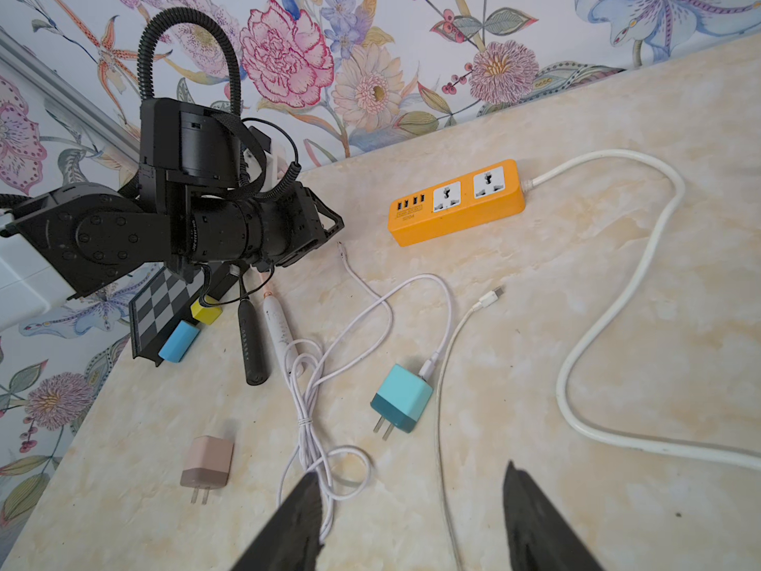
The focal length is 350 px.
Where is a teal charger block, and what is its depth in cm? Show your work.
Position in the image: (403, 395)
Edges: (381, 385), (422, 411)
Apparent size = sqrt((422 - 381)^2 + (411 - 385)^2) = 49 px
Physical size: about 4.5 cm
Depth = focal length * physical size / apparent size = 350 * 4.5 / 49 = 32.1 cm
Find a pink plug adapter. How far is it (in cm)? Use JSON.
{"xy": [210, 453], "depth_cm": 38.6}
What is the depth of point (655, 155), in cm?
34.2
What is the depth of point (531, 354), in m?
0.31
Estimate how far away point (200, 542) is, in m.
0.37
